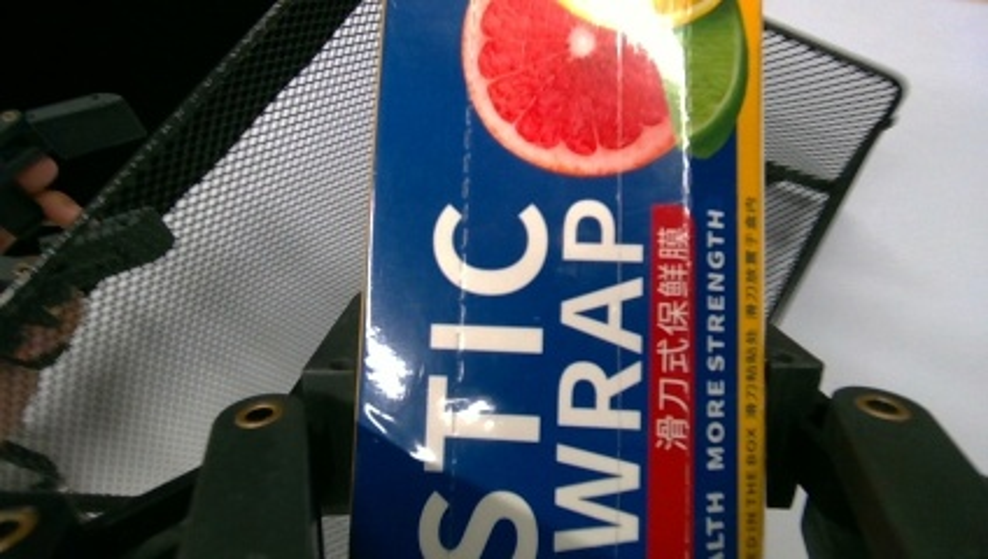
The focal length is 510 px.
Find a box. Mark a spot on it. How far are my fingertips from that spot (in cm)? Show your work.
Where the fingertips would meet: at (533, 308), depth ≈ 11.2 cm
Box: at (560, 436), depth ≈ 7.1 cm
Ahead = object depth − fingertip depth = 7.1 − 11.2 = -4.1 cm
Right of the fingertips ≈ 0.1 cm
Down from the fingertips ≈ 1.5 cm
Distance = √(ahead² + right² + down²) = √((-4.1)² + 0.1² + 1.5²) = 4.4 cm
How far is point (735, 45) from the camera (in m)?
0.07
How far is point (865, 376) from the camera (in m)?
0.21
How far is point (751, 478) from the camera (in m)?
0.07
